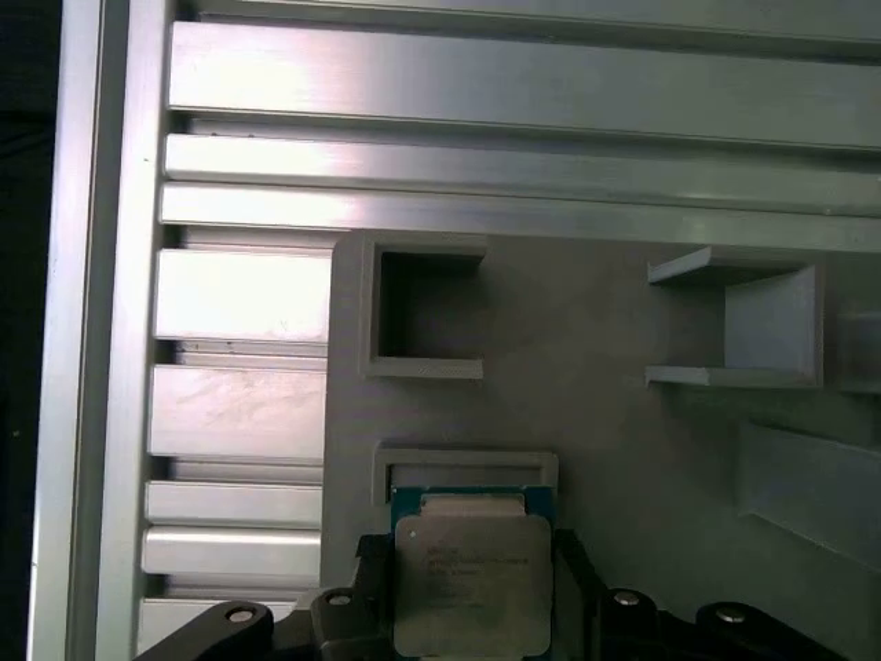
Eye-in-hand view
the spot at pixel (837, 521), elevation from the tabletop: 0.048 metres
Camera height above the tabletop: 0.190 metres
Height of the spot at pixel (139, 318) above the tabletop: 0.000 metres
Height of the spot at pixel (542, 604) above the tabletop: 0.046 metres
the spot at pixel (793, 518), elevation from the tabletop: 0.031 metres
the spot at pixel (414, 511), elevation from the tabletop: 0.041 metres
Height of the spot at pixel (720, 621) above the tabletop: 0.088 metres
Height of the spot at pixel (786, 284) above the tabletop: 0.038 metres
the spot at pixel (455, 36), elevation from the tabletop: 0.000 metres
